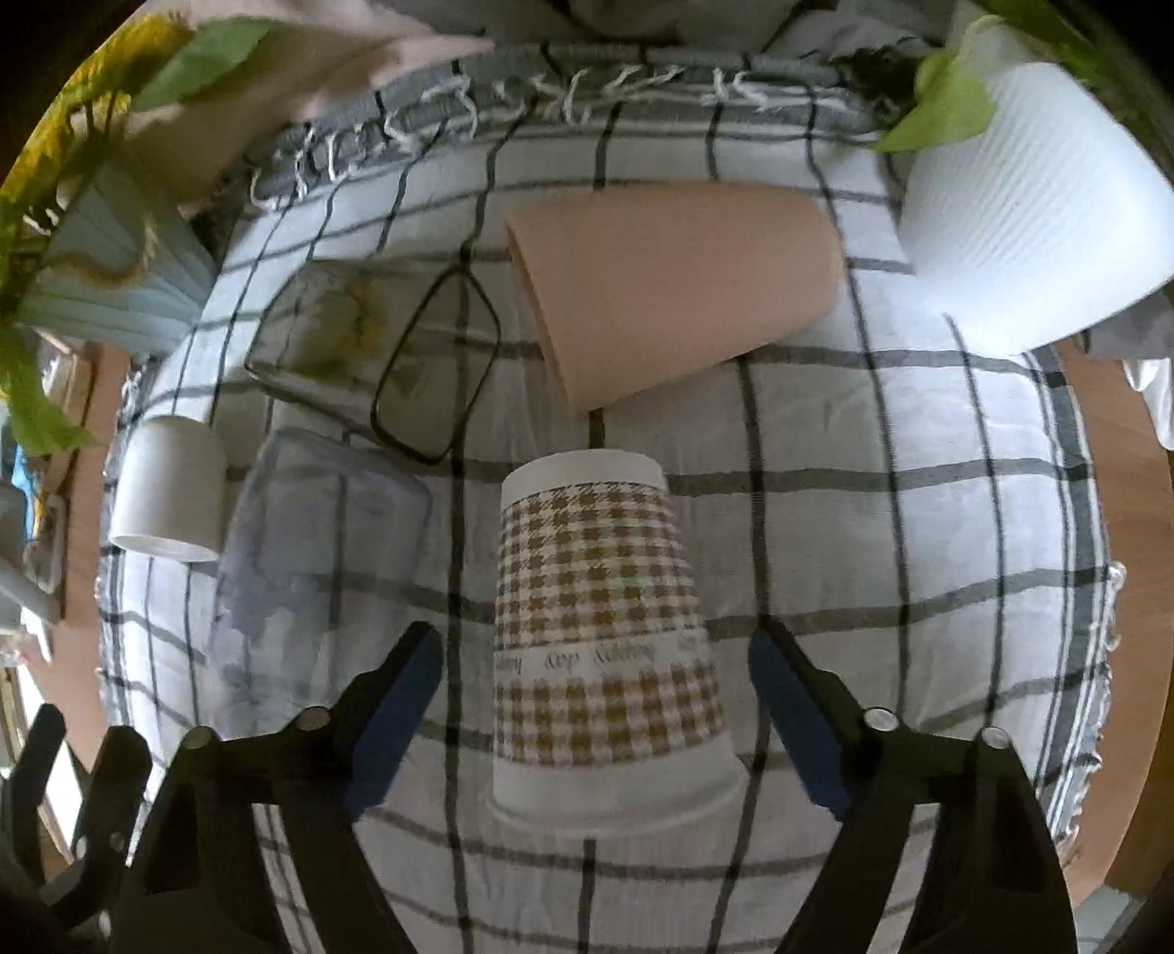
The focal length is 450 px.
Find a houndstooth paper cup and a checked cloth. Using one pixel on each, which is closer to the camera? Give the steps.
Houndstooth paper cup: pixel (613, 740), depth ≈ 8.8 cm
Checked cloth: pixel (874, 485), depth ≈ 15.3 cm
Compare the depths: 8.8 < 15.3
Closer: houndstooth paper cup
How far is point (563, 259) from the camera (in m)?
0.105
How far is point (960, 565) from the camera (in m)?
0.141
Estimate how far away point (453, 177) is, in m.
0.205
